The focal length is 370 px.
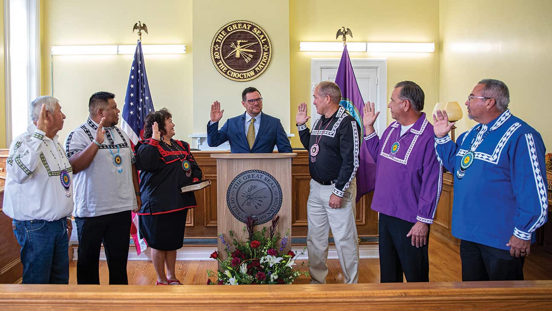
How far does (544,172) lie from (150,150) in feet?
6.71

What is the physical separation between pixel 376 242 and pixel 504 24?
2.97m

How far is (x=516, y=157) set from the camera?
1.56m

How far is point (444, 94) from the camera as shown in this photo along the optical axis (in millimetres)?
5773

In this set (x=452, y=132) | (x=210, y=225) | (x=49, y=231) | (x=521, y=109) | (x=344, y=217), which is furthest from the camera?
(x=452, y=132)

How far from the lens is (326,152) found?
7.93 ft

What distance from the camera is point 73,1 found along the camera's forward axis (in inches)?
223

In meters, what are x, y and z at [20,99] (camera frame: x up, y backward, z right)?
(0.79, -5.32, -3.64)

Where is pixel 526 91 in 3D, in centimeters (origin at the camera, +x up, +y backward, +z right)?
(67, -395, 265)

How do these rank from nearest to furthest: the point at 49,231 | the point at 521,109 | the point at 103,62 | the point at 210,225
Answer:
the point at 49,231
the point at 210,225
the point at 521,109
the point at 103,62

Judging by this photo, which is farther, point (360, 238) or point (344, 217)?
point (360, 238)

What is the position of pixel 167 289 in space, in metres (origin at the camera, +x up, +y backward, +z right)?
(-0.42, -1.18, -0.34)

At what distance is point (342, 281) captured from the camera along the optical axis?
2873 millimetres

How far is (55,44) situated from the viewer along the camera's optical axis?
5.67 metres

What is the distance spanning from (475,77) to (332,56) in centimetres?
202

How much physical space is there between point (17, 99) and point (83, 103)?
0.84 m

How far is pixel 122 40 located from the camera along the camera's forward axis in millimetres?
5688

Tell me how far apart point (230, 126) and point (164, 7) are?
11.7ft

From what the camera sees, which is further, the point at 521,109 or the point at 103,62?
the point at 103,62

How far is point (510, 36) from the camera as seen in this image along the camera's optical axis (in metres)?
4.18

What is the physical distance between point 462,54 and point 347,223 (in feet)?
13.0

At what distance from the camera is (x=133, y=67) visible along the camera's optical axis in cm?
426

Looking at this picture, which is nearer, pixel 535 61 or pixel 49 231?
pixel 49 231
